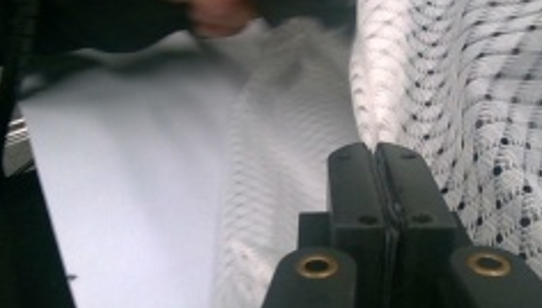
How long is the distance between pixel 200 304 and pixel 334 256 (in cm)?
14.9

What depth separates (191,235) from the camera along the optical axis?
0.761 feet

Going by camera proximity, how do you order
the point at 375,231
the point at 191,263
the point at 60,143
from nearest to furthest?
the point at 375,231 → the point at 191,263 → the point at 60,143

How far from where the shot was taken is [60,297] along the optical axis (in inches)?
11.92

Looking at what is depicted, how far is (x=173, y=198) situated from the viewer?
0.811 feet

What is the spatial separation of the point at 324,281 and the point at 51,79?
11.60 inches

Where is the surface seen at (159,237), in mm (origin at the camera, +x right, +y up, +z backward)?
(-49, -38, -232)

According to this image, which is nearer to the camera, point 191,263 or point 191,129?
point 191,263

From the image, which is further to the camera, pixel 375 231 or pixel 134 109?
pixel 134 109

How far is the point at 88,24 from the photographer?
0.849 feet

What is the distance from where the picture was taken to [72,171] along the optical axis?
26.3 centimetres

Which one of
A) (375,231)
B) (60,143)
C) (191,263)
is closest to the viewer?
(375,231)

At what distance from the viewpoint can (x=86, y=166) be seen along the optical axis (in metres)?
0.27

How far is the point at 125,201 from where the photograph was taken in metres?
0.25

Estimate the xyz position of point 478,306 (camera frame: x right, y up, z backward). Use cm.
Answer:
(2.6, -1.9, -5.9)

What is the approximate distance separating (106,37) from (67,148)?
0.06m

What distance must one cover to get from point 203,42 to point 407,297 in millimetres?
281

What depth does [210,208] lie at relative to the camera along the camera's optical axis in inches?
9.50

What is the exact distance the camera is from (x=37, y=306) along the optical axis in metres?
0.30

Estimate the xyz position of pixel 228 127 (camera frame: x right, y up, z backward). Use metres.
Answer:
(-0.022, 0.014, -0.277)

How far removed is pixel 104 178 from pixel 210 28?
0.299 ft

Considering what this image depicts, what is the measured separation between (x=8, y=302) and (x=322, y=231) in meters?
0.27

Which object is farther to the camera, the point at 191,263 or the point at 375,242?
the point at 191,263
